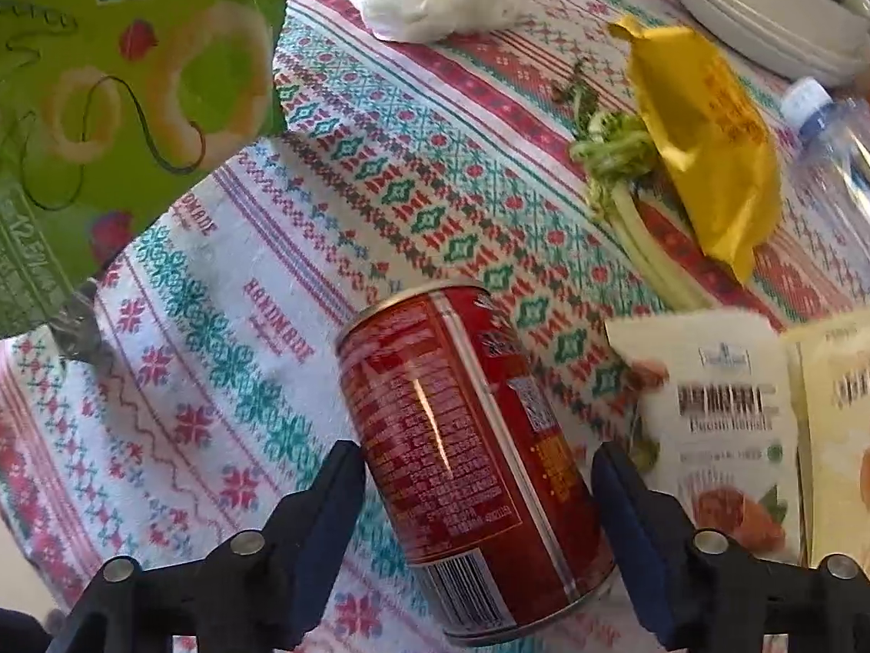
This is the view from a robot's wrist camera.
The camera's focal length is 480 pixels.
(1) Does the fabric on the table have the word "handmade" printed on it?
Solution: Yes, "HANDMADE" is printed on the fabric.
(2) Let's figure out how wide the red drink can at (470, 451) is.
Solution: My estimate is 1.7 inches.
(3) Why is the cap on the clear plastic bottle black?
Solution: The cap on the clear bottle is actually white, not black.
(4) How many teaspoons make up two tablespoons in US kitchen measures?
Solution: Two US tablespoons equal six teaspoons.
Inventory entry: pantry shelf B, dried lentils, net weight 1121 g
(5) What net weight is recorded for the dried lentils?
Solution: The recorded net weight of the dried lentils is 1121 g.
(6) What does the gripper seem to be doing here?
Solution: Picking up a can
